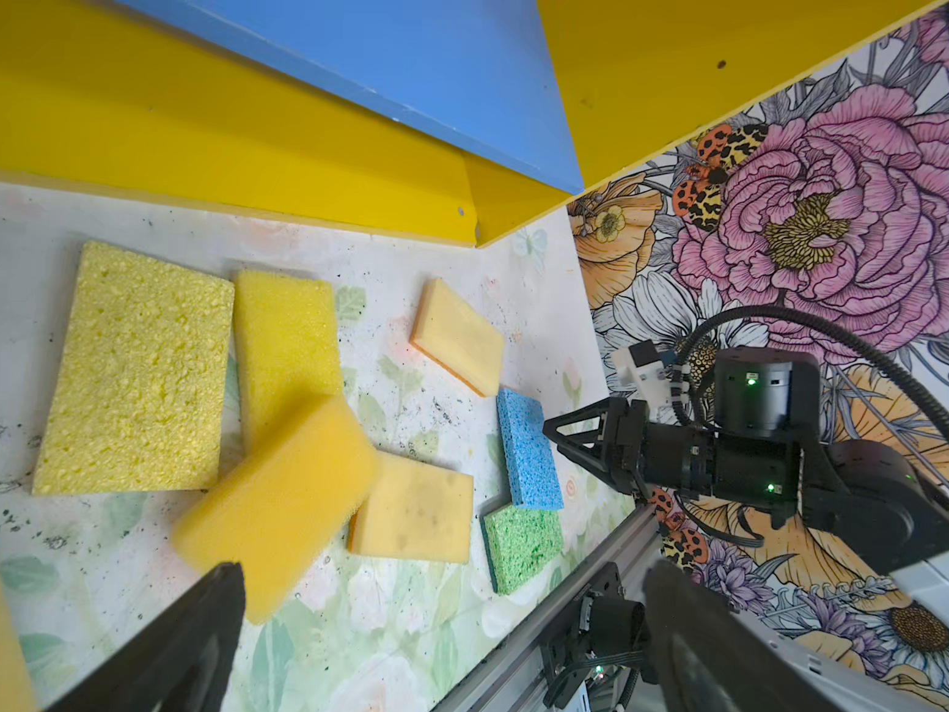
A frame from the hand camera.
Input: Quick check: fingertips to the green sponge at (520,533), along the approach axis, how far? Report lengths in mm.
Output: 238 mm
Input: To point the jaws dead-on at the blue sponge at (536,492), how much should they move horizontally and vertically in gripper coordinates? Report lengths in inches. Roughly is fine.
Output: right by 4 in, then down by 9 in
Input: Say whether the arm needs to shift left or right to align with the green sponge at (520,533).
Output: right
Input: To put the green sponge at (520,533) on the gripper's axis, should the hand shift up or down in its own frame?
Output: down
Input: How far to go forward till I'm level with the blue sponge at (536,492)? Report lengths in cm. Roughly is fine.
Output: 27 cm
